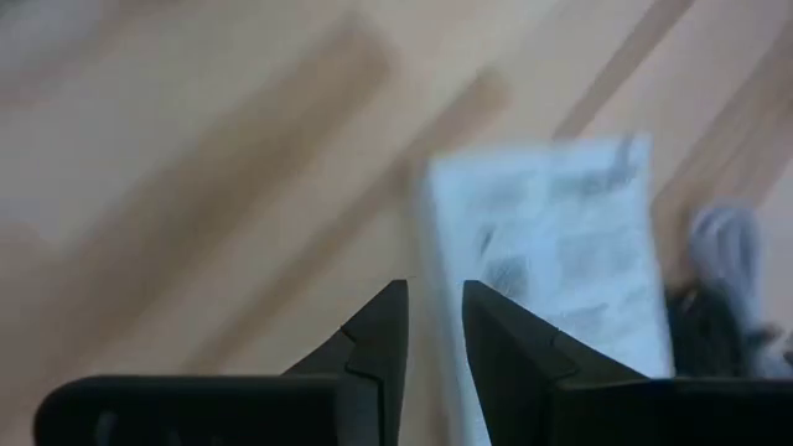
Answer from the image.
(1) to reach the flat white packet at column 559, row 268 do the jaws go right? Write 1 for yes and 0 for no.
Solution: 1
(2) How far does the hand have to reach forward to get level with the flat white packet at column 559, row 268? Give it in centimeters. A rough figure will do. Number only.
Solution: 3
